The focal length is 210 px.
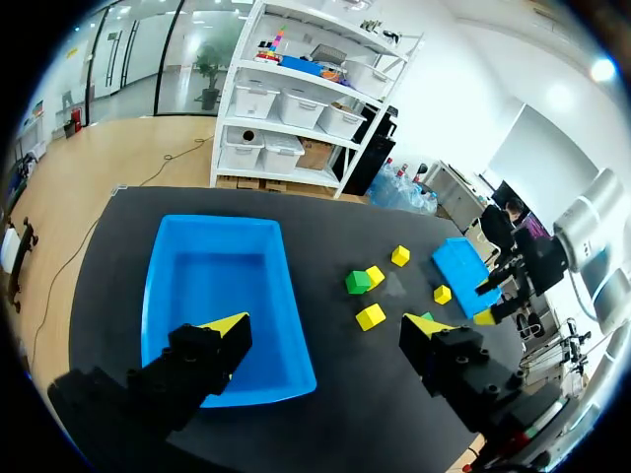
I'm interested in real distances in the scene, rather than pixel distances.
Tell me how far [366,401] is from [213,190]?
1.529 feet

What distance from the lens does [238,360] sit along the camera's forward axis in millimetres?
88

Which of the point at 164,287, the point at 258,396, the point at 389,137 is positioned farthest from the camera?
the point at 389,137

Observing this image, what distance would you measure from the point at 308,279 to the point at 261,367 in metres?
0.161

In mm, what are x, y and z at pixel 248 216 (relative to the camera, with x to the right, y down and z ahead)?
(-145, -47, 375)

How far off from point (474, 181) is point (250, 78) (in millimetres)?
3185

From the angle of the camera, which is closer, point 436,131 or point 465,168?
point 436,131

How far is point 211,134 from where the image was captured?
1.786 meters

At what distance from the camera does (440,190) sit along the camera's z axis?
9.017ft

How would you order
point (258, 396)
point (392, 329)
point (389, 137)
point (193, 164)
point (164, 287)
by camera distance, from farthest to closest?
point (389, 137), point (193, 164), point (392, 329), point (164, 287), point (258, 396)

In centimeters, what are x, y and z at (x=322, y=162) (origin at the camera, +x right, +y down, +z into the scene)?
(-2.1, -70.1, 175.5)

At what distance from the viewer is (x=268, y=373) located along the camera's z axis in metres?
0.214

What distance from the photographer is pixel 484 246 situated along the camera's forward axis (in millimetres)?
1430

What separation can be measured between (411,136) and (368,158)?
81.0 cm

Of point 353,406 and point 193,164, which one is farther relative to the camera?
point 193,164

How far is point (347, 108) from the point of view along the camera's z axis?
4.519 ft

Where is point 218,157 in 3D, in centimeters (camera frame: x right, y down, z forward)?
(-76.1, -59.8, 125.5)

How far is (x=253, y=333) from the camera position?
0.793 feet

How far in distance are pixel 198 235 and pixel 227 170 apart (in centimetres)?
131.0

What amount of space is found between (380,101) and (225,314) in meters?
1.706

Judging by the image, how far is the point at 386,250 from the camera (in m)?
0.475

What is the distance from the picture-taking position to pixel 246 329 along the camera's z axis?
4.22 inches

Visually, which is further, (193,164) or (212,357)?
(193,164)
